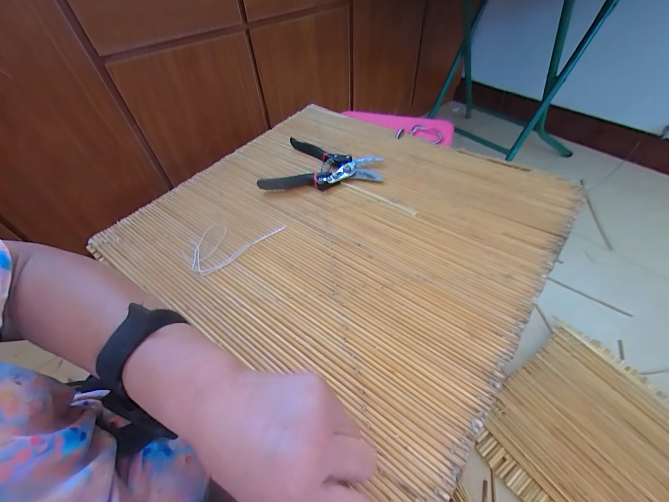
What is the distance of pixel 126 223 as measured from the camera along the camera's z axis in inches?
17.46

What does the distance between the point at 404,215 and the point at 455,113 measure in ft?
4.356

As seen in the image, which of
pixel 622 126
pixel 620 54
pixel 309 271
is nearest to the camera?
pixel 309 271

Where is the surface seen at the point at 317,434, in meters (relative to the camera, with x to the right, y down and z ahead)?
(-0.010, 0.110, 0.177)

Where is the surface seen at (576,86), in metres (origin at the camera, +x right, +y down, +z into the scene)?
(0.886, -0.604, 1.084)

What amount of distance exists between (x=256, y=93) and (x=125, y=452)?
823mm

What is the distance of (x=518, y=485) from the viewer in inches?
21.87

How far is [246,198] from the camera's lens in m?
0.468

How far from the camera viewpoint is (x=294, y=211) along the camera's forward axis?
1.463ft

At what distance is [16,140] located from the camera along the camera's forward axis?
0.632 metres

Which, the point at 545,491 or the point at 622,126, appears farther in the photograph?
the point at 622,126

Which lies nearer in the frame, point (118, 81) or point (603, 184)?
point (118, 81)

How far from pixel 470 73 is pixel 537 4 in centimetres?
29.5

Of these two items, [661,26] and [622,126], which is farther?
[622,126]

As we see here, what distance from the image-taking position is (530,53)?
125.4cm

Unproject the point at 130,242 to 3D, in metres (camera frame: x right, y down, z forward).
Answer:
(-0.293, -0.012, 0.424)

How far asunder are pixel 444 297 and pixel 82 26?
83.0cm

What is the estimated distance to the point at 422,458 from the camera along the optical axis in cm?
23.5

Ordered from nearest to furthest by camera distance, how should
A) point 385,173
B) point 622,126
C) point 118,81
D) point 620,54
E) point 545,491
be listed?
point 385,173, point 545,491, point 118,81, point 620,54, point 622,126

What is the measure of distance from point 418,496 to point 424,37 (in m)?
1.628

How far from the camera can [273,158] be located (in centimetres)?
53.4

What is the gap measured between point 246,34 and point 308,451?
77.1 cm

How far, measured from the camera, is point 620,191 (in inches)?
44.11
